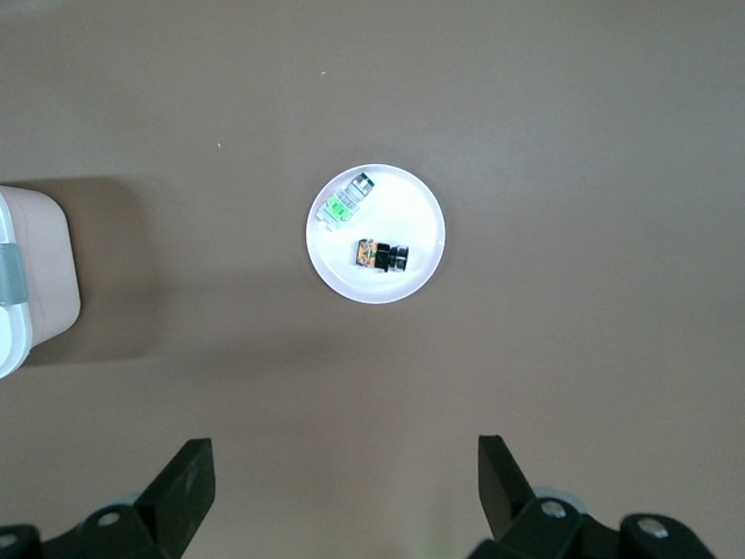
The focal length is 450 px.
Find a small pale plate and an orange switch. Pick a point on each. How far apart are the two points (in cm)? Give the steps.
Small pale plate: at (406, 210), depth: about 60.8 cm
Orange switch: at (382, 255), depth: about 59.1 cm
Offset in the image plane: about 7.0 cm
Depth offset = 60.8 - 59.1 = 1.7 cm
Straight-line distance = sqrt(offset in the image plane^2 + depth offset^2) = sqrt(7.0^2 + 1.7^2) = 7.2 cm
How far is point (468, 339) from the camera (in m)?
0.635
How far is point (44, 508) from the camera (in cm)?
67.7
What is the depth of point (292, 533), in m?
0.681
